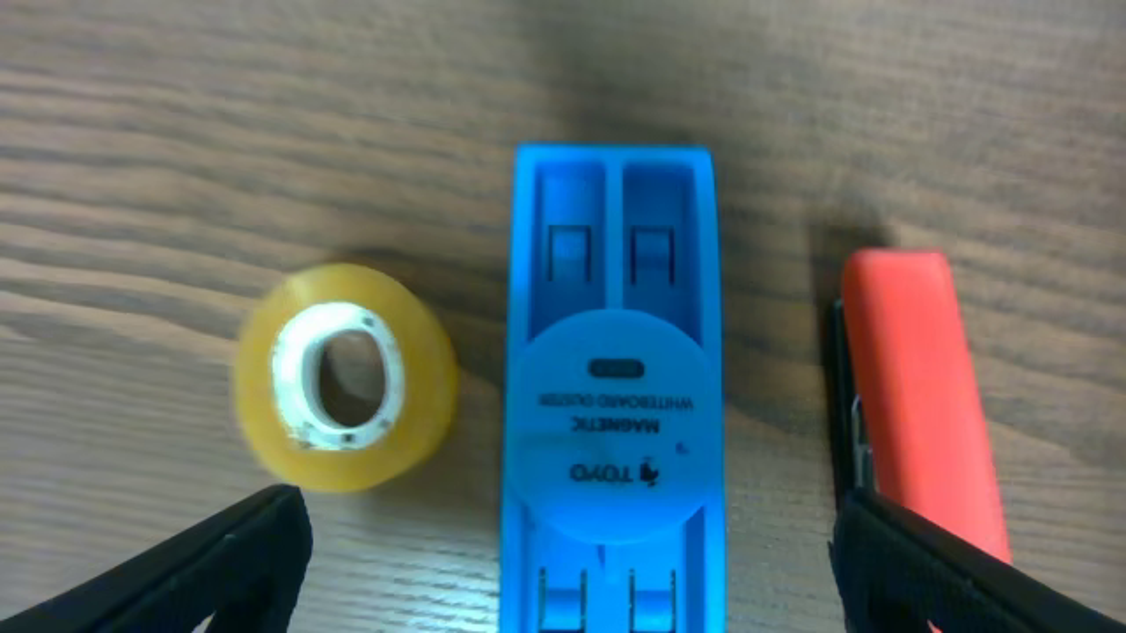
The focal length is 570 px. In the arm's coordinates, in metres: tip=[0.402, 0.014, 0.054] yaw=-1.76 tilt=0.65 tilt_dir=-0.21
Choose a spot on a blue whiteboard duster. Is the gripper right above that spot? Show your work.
Blue whiteboard duster: at (613, 405)
Where the gripper would land: (559, 495)
Offset right in the picture ≈ 0.012 m
Offset up in the picture ≈ 0.021 m
Picture right, in the arm's axes = (cos(yaw), sin(yaw)) = (cos(-1.76), sin(-1.76)) = (-0.188, -0.982)
Picture up, in the arm's axes = (-sin(yaw), cos(yaw)) = (0.982, -0.188)
Move = offset right × picture right + offset up × picture up = 0.012 × (-0.188, -0.982) + 0.021 × (0.982, -0.188) = (0.018, -0.016) m
Target = tip + move = (0.402, 0.014) + (0.018, -0.016) = (0.420, -0.002) m
Distance to move = √(0.018² + (-0.016)²) = 0.024 m
Lined up (within 0.02 m)? 0.024 ≥ 0.02, so no
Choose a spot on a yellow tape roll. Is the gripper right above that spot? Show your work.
Yellow tape roll: at (345, 373)
Where the gripper would land: (559, 495)
Offset right in the picture ≈ -0.060 m
Offset up in the picture ≈ 0.029 m
Picture right, in the arm's axes = (cos(yaw), sin(yaw)) = (cos(-1.76), sin(-1.76)) = (-0.188, -0.982)
Picture up, in the arm's axes = (-sin(yaw), cos(yaw)) = (0.982, -0.188)
Move = offset right × picture right + offset up × picture up = -0.060 × (-0.188, -0.982) + 0.029 × (0.982, -0.188) = (0.040, 0.053) m
Target = tip + move = (0.402, 0.014) + (0.040, 0.053) = (0.442, 0.067) m
Distance to move = √(0.040² + 0.053²) = 0.066 m
Lined up (within 0.02 m)? 0.066 ≥ 0.02, so no
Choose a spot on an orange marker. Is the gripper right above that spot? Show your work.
Orange marker: at (917, 405)
Where the gripper would land: (559, 495)
Offset right in the picture ≈ 0.079 m
Offset up in the picture ≈ 0.021 m
Picture right, in the arm's axes = (cos(yaw), sin(yaw)) = (cos(-1.76), sin(-1.76)) = (-0.188, -0.982)
Picture up, in the arm's axes = (-sin(yaw), cos(yaw)) = (0.982, -0.188)
Move = offset right × picture right + offset up × picture up = 0.079 × (-0.188, -0.982) + 0.021 × (0.982, -0.188) = (0.006, -0.082) m
Target = tip + move = (0.402, 0.014) + (0.006, -0.082) = (0.408, -0.068) m
Distance to move = √(0.006² + (-0.082)²) = 0.082 m
Lined up (within 0.02 m)? 0.082 ≥ 0.02, so no
